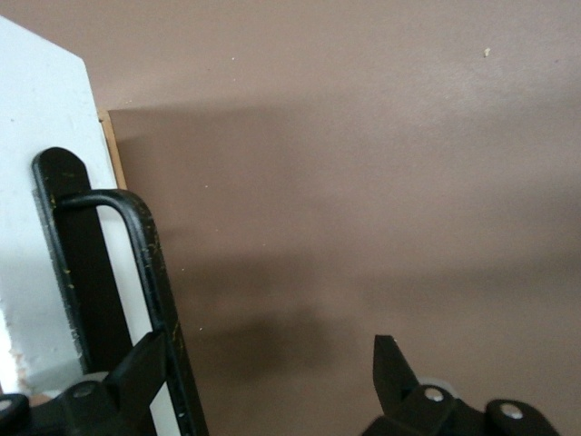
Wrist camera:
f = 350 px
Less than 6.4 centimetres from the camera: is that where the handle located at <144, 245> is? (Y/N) N
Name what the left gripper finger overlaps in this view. The black handle
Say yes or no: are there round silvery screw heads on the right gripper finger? Yes, round silvery screw heads are visible on the right finger.
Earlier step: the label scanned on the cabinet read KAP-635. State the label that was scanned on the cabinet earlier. KAP-635
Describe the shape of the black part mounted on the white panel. It is a long bar that bends at a rounded corner, attached to a flat backing plate with a rounded end.
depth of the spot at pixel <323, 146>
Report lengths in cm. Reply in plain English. Somewhere near 28.5 centimetres.
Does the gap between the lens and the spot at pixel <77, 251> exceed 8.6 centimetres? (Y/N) Y
